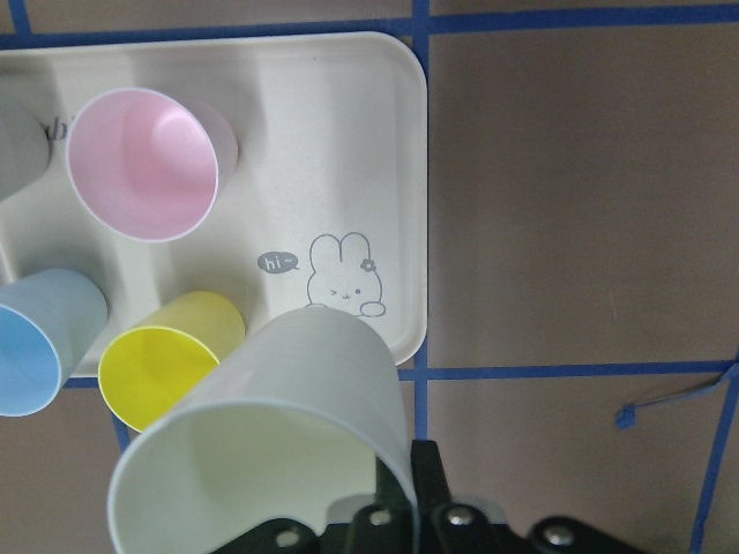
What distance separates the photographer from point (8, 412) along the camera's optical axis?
318 millimetres

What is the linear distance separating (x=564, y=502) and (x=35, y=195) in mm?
466

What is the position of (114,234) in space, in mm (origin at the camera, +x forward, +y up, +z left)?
(366, 30, 176)

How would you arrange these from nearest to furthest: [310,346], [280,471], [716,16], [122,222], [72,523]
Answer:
1. [310,346]
2. [280,471]
3. [122,222]
4. [716,16]
5. [72,523]

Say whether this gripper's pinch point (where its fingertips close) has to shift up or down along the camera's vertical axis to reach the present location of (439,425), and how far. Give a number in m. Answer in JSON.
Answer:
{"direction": "down", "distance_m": 0.058}

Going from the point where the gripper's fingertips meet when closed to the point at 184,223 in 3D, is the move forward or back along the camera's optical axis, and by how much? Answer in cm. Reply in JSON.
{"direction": "forward", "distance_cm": 13.3}

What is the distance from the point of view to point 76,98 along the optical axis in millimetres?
334

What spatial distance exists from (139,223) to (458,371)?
24.5cm

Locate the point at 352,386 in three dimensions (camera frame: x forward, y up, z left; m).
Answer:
(0.141, -0.028, 0.005)

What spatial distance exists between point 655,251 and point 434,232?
15.3 centimetres

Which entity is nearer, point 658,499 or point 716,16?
point 716,16

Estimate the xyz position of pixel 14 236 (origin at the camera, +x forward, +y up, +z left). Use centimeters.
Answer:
(36.7, 3.0, 24.6)

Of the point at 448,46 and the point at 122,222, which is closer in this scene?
the point at 122,222

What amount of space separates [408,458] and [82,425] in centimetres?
37.7

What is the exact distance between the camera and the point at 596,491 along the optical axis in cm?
44.5

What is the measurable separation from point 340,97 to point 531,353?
0.228m

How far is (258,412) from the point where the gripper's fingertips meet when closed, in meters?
0.071

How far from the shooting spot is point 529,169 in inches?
13.76

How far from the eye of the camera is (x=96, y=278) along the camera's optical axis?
1.240 ft

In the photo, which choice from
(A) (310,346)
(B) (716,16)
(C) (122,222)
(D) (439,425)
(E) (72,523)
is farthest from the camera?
(E) (72,523)

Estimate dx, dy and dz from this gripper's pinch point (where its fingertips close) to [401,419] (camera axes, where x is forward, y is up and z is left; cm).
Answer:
(-0.9, 1.8, 0.4)

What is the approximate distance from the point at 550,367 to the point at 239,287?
0.778ft

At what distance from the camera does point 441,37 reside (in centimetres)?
32.1

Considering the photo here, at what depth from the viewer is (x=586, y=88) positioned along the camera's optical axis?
330mm

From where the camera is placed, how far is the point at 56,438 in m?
0.431

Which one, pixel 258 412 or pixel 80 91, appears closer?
pixel 258 412

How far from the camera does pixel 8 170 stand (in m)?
0.303
